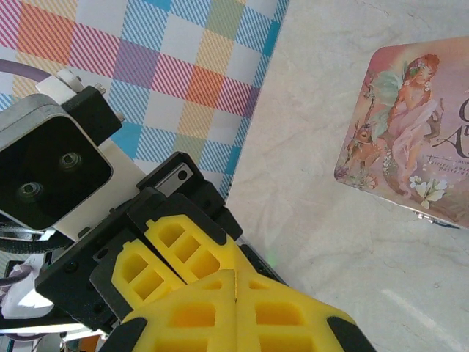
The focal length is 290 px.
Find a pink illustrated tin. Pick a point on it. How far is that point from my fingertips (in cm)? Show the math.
Where the fingertips would meet: pixel (235, 285), depth ≈ 9.3 cm
Pink illustrated tin: pixel (404, 152), depth ≈ 31.7 cm
Ahead = object depth - fingertip depth = 31.7 - 9.3 = 22.4 cm
Right of the fingertips ≈ 19.2 cm
Down from the fingertips ≈ -6.3 cm
Straight-line distance = sqrt(ahead^2 + right^2 + down^2) = sqrt(22.4^2 + 19.2^2 + (-6.3)^2) = 30.2 cm
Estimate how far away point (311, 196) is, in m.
0.539
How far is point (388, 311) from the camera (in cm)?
39.0
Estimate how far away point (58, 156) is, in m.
0.111
